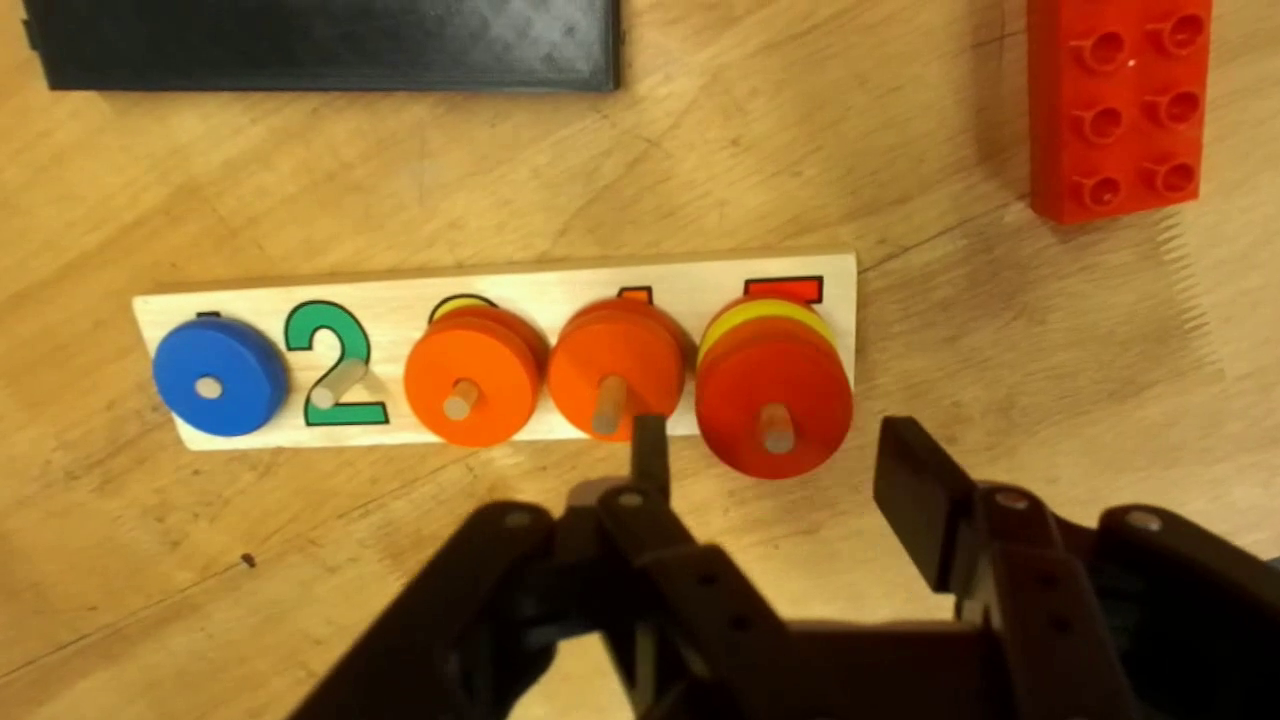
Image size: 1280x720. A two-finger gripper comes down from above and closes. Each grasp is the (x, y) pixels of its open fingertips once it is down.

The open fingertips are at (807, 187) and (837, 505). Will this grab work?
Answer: No

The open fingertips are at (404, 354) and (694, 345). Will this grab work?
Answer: No

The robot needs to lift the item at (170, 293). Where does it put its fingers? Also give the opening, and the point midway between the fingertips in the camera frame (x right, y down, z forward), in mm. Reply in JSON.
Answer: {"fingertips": [[468, 231], [507, 454]], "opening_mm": 70, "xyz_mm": [-45, -5, 214]}

